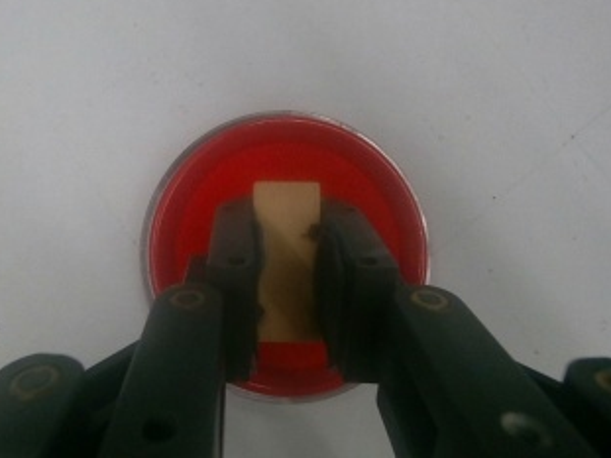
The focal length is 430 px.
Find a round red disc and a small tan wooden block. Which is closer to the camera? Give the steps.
Round red disc: at (268, 148), depth ≈ 12.1 cm
Small tan wooden block: at (285, 201), depth ≈ 9.7 cm
Compare the depths: 9.7 < 12.1
Closer: small tan wooden block
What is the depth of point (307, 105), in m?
0.135
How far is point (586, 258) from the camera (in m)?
0.135
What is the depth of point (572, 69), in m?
0.141
